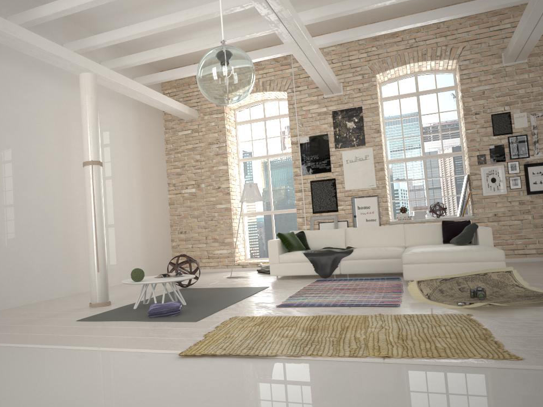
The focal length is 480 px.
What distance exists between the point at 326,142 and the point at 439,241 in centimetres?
308

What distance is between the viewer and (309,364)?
313 cm

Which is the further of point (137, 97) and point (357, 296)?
point (137, 97)

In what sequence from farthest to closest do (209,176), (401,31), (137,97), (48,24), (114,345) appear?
(209,176), (401,31), (137,97), (48,24), (114,345)

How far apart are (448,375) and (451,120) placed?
8.12 metres

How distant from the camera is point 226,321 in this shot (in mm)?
4595

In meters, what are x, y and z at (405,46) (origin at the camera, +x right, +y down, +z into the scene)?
(2.54, -3.00, 9.72)

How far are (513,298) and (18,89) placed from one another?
6914 mm

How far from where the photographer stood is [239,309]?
5333 mm

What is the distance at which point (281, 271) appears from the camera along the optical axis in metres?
8.09

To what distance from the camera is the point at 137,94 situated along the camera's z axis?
8655 millimetres

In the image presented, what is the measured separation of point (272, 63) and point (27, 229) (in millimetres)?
6172

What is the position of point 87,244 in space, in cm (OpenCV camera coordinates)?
(-320, 72, 809)

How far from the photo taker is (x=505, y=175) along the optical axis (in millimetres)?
9187

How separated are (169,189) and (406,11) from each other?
609cm

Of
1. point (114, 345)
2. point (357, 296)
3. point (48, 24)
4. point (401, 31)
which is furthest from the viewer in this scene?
point (401, 31)

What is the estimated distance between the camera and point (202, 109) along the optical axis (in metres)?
10.9

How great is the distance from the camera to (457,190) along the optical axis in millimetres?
10048

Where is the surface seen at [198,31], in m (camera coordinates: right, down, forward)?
(-1.42, -3.34, 9.30)

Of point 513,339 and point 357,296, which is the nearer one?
point 513,339

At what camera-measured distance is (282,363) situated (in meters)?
3.18

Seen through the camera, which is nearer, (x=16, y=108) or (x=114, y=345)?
(x=114, y=345)

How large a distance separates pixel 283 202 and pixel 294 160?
45.9 inches
